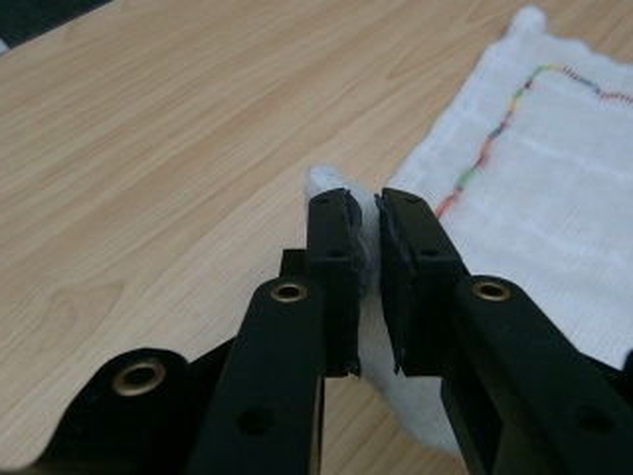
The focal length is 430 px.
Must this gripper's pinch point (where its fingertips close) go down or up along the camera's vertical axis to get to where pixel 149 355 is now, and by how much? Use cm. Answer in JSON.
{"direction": "down", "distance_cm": 2.3}

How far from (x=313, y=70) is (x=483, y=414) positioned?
0.217 metres

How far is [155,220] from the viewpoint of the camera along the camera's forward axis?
195 mm

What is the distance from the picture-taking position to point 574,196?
19.3 cm

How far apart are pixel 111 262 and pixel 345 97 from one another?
142 mm

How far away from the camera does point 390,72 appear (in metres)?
0.242

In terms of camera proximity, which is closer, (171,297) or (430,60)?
(171,297)

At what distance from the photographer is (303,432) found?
0.049m

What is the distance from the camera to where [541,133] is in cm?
21.4

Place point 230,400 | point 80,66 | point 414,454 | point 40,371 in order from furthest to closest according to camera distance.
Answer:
point 80,66 → point 40,371 → point 414,454 → point 230,400

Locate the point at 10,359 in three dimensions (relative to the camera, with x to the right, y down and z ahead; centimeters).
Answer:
(-11.5, 4.6, 16.5)

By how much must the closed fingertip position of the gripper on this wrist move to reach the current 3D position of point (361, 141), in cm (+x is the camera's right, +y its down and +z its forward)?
(1.3, -4.4, 10.8)

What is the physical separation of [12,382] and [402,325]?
153 millimetres

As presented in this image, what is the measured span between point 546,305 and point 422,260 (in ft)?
0.385

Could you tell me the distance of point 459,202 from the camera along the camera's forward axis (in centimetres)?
19.4

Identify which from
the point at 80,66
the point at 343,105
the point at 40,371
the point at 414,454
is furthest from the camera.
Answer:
the point at 80,66

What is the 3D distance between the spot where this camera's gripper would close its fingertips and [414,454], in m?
0.086

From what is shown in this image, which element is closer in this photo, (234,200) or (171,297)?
(171,297)

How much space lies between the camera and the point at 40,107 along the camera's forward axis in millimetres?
236

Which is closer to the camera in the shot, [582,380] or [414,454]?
[582,380]

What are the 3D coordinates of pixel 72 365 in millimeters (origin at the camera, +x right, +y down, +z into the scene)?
(-91, 48, 163)

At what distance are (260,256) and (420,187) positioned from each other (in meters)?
0.080

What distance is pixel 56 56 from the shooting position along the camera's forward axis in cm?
25.9

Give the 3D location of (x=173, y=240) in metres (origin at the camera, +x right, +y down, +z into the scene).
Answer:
(-0.062, 0.001, 0.189)

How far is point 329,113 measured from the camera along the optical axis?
226mm

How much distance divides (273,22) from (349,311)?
0.243 metres

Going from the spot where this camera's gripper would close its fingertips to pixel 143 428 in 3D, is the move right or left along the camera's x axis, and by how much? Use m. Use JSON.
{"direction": "left", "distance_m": 0.031}
